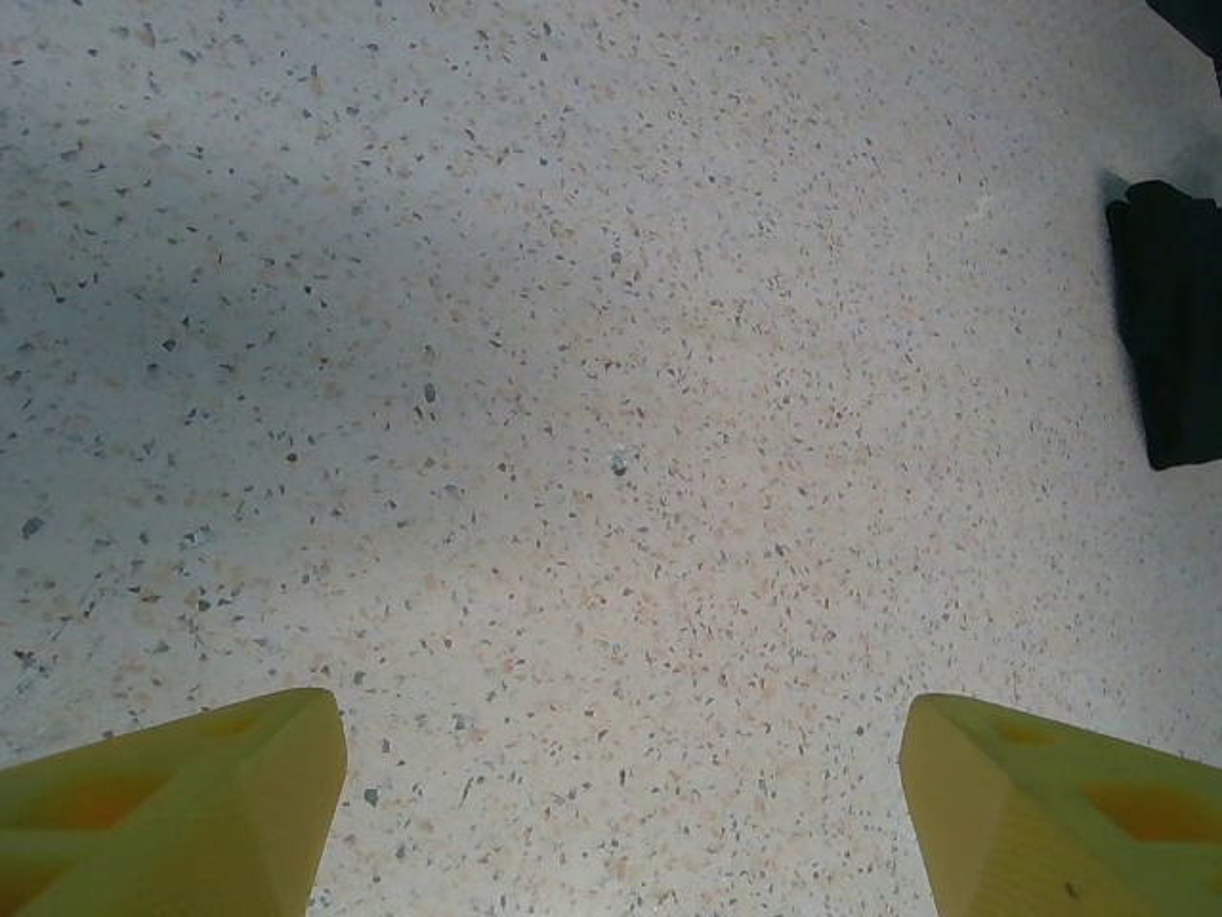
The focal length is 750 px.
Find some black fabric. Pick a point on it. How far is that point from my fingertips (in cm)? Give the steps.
Where the fingertips would meet: at (621, 730), depth ≈ 9.3 cm
Black fabric: at (1165, 234), depth ≈ 44.5 cm
Forward = object depth - fingertip depth = 44.5 - 9.3 = 35.2 cm
Right of the fingertips ≈ 33.4 cm
Down from the fingertips ≈ -16.9 cm
Straight-line distance = √(forward² + right² + down²) = √(35.2² + 33.4² + (-16.9)²) = 51.4 cm
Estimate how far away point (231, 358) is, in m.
0.182
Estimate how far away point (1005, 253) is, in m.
0.395
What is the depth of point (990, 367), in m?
0.365
